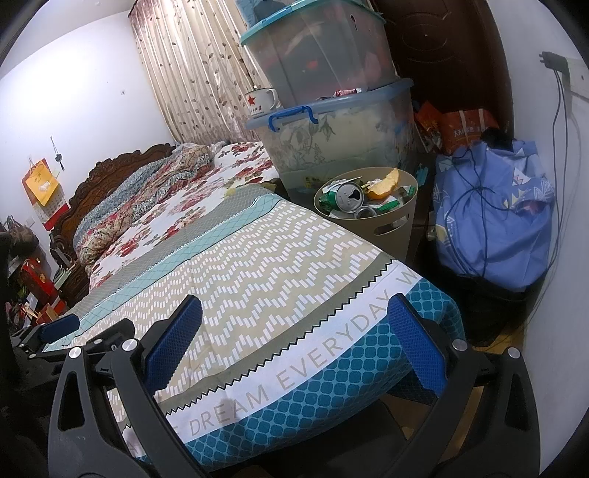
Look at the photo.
Q1. Check whether point (214, 228) lies at a greater depth than the trash bin near (390, 232).
A1. yes

Q2. Check whether the bed near (258, 257) lies at a greater depth than point (130, 151).
A2. no

Q3. Check whether point (310, 350) lies at a greater depth than point (382, 193).
A3. no

Q4. Check whether point (171, 153) lies at a greater depth than point (346, 353).
A4. yes

Q5. distance from camera to point (219, 423)? Tell me briefly.
A5. Roughly 5.9 in.

